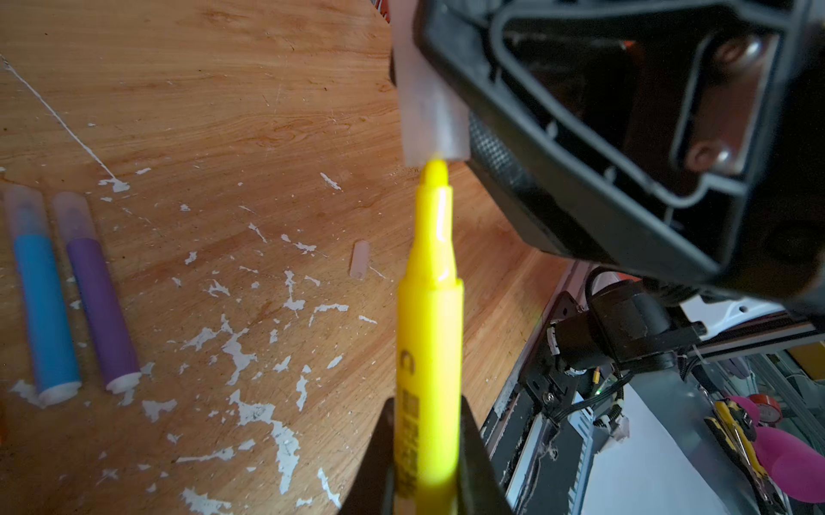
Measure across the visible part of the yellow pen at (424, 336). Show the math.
Actual span: about 1.4 cm
Opposite edges: (397, 336), (462, 338)
Span in the image = sqrt((462 - 397)^2 + (338 - 336)^2) = 65 px
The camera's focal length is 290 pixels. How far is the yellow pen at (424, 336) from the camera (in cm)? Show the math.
Depth = focal length * actual span / span in the image = 290 * 1.4 / 65 = 6.2 cm
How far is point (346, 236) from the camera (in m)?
0.31
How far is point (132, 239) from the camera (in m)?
0.21
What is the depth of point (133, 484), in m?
0.16
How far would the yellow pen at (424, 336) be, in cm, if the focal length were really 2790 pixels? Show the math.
Depth = focal length * actual span / span in the image = 2790 * 1.4 / 65 = 60.1 cm
